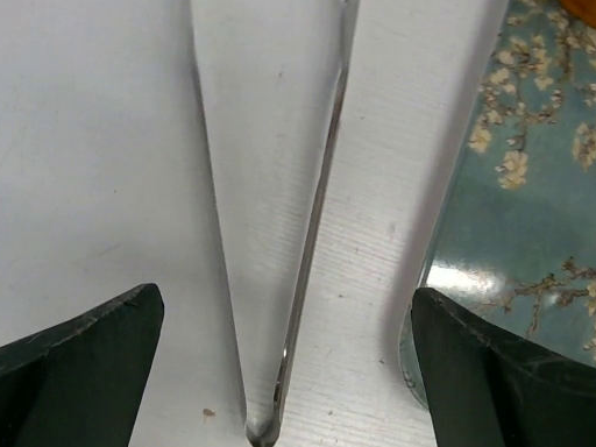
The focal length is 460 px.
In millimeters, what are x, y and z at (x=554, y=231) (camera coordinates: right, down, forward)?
(163, 5, 287)

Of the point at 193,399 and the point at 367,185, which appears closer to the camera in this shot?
the point at 193,399

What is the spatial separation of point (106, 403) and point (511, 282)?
0.25 m

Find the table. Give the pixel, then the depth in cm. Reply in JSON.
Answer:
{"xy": [345, 323], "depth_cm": 27.0}

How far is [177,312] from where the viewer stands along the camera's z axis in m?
0.26

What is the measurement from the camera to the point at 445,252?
27.8 centimetres

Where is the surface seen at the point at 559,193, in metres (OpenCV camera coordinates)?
(0.167, -0.019, 0.289)

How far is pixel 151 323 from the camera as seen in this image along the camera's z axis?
14.5 cm

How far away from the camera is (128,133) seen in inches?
10.34

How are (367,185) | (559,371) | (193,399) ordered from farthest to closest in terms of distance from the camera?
(367,185)
(193,399)
(559,371)

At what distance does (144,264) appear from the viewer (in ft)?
0.85

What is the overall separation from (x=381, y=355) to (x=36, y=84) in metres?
0.25

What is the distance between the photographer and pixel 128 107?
0.26 m

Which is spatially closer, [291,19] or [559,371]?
[559,371]

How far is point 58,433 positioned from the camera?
0.291 ft

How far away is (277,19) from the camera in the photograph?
27.9 centimetres

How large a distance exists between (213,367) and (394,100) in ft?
0.63

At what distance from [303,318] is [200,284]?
0.205ft
